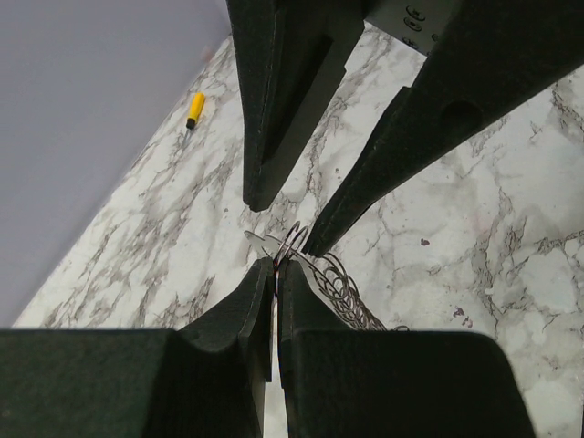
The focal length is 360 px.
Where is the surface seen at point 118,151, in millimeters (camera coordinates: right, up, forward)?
(-336, 136, 675)

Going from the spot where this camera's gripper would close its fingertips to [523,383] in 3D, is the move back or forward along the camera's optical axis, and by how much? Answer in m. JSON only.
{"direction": "forward", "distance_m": 0.126}

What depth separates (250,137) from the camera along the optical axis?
0.358ft

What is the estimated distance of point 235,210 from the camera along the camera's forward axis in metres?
0.506

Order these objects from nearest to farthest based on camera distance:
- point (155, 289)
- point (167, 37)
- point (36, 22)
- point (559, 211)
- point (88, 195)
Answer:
point (559, 211) → point (155, 289) → point (36, 22) → point (88, 195) → point (167, 37)

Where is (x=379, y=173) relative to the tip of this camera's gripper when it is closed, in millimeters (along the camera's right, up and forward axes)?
(28, 32, -57)

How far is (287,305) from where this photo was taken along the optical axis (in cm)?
9.5

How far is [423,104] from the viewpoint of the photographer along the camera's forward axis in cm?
7.1

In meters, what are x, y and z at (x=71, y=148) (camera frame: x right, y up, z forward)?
(-0.382, 0.129, 0.606)

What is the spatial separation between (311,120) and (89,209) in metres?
0.646

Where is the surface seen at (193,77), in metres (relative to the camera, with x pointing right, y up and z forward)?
(-0.225, 0.326, 0.791)

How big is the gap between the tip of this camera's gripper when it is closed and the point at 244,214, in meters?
0.352

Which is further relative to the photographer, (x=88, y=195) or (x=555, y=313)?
(x=88, y=195)

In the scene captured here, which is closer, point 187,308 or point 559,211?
point 559,211

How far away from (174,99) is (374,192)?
30.07 inches

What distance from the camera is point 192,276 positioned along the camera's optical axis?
0.468 meters

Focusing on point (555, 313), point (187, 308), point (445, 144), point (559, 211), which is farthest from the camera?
point (187, 308)

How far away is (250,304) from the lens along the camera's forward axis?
0.312 feet

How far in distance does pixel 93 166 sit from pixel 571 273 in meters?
0.706

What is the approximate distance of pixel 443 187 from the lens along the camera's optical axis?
1.296 ft

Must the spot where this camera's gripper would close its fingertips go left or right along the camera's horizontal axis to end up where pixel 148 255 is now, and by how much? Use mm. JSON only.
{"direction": "left", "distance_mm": 210}

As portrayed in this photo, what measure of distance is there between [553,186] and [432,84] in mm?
363

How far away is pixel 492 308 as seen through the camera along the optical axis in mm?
312

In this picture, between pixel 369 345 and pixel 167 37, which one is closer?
pixel 369 345

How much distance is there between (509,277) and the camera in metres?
0.320

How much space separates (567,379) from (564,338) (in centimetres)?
3.1

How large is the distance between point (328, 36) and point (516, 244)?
31.4 centimetres
